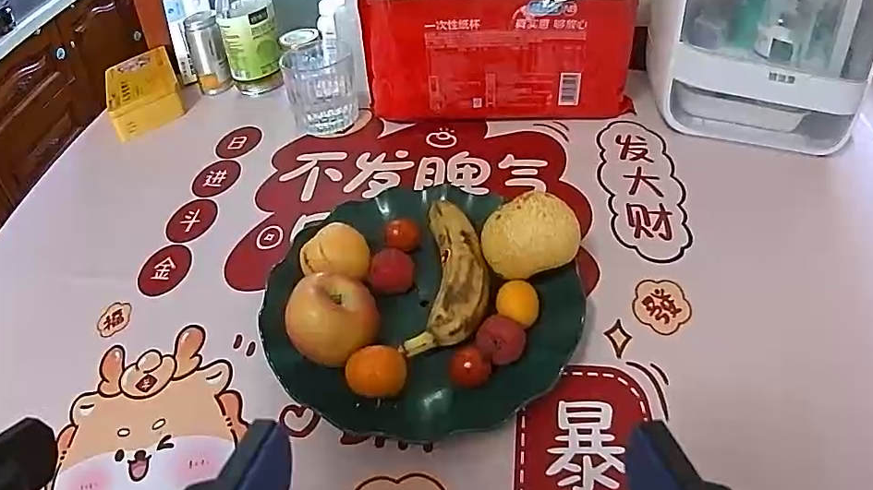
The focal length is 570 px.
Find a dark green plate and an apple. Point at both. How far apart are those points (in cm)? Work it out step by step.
Dark green plate: pixel (432, 411), depth: about 36.5 cm
Apple: pixel (329, 311), depth: about 36.1 cm
Gap in the image plane: about 9.4 cm
Depth gap = 36.5 - 36.1 = 0.4 cm
Straight-line distance = sqrt(gap in the image plane^2 + depth gap^2) = sqrt(9.4^2 + 0.4^2) = 9.4 cm
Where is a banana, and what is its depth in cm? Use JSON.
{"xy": [457, 306], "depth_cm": 38.8}
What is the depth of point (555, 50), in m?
0.539
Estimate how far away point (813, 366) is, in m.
0.380
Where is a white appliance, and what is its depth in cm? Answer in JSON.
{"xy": [770, 11], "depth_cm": 46.7}
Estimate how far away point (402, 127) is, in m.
0.608
